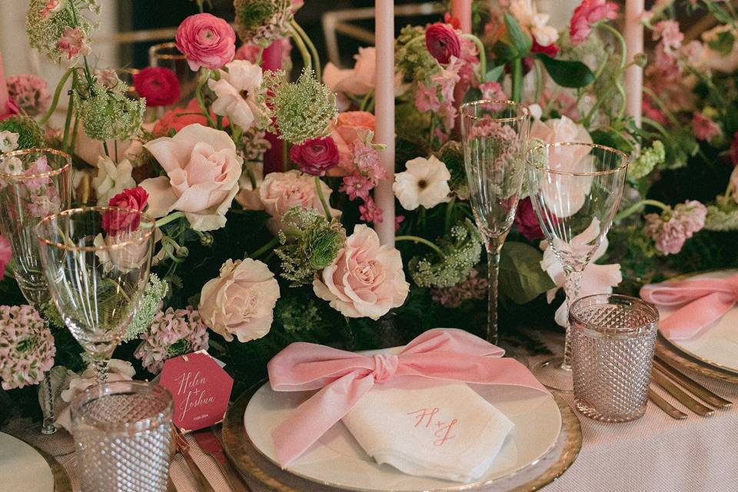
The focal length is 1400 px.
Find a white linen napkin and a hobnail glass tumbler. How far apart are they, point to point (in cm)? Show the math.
White linen napkin: pixel (429, 428), depth ≈ 111.5 cm
Hobnail glass tumbler: pixel (612, 355), depth ≈ 115.6 cm
Gap across the image ≈ 16.2 cm
Depth gap = 115.6 − 111.5 = 4.1 cm
Straight-line distance = √(gap across the image² + depth gap²) = √(16.2² + 4.1²) = 16.7 cm
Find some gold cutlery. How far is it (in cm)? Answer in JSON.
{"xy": [691, 384], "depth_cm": 123.3}
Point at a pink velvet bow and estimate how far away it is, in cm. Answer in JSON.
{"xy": [373, 370], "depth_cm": 116.9}
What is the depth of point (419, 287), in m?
1.308
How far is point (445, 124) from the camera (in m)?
1.323
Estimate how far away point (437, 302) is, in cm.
132.4
